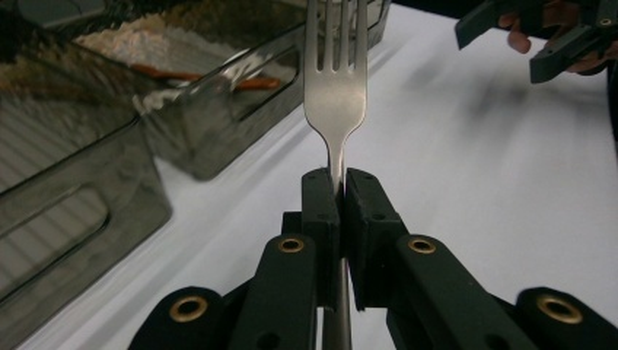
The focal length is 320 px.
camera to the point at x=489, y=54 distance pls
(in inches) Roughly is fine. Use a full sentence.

The point at x=489, y=54 lies at roughly 16 in from the camera.

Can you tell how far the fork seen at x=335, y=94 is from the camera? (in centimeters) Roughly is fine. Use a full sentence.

In this image, the depth of the fork seen at x=335, y=94 is roughly 12 cm.

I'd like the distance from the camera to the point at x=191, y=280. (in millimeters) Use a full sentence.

The point at x=191, y=280 has a depth from the camera of 177 mm.

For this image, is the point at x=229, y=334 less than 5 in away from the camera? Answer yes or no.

yes

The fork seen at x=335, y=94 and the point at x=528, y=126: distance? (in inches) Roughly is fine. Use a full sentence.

Going straight from the fork seen at x=335, y=94 to the point at x=528, y=126 covers 11 in.

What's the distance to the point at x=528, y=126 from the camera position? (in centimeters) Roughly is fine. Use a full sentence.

From where the picture was taken, the point at x=528, y=126 is about 30 cm away.

